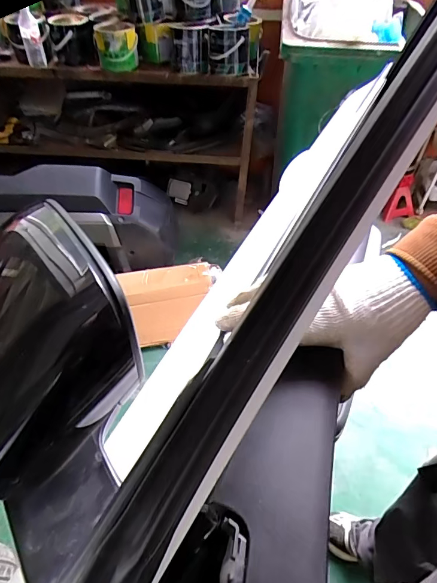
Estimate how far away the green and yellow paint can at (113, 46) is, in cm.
161.6
